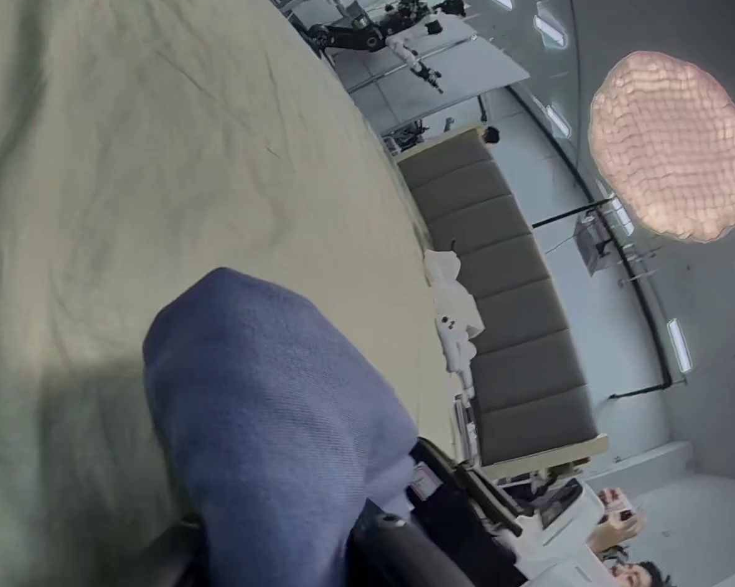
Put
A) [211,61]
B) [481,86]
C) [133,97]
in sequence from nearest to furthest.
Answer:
[133,97]
[211,61]
[481,86]

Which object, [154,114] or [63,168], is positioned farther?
[154,114]

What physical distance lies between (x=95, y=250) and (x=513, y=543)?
25.5cm

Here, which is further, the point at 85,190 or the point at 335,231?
the point at 335,231

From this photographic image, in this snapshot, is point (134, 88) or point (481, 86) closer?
point (134, 88)

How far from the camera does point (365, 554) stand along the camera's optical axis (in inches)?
2.69

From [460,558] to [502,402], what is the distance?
0.868m

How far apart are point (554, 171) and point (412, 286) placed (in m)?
7.764

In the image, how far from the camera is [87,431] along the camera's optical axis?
0.224 feet

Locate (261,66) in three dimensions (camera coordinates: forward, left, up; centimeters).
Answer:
(33.8, 10.4, 26.1)

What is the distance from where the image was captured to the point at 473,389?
0.992 meters

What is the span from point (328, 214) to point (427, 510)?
0.263 meters

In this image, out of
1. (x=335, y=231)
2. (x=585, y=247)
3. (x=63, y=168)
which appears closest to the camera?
(x=63, y=168)

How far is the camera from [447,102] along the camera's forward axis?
2703mm

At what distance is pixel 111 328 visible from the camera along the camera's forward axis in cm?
8.8

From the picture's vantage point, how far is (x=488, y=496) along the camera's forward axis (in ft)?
0.620

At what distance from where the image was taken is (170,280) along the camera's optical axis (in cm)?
11.9

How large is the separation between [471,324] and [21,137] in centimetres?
95.9

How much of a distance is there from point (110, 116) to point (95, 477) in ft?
0.467

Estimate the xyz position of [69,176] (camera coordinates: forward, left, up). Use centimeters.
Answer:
(8.8, 9.8, 4.5)

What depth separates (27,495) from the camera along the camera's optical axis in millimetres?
45

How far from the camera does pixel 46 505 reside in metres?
0.049

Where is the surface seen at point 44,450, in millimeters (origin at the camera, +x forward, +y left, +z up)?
(55, 78, -36)
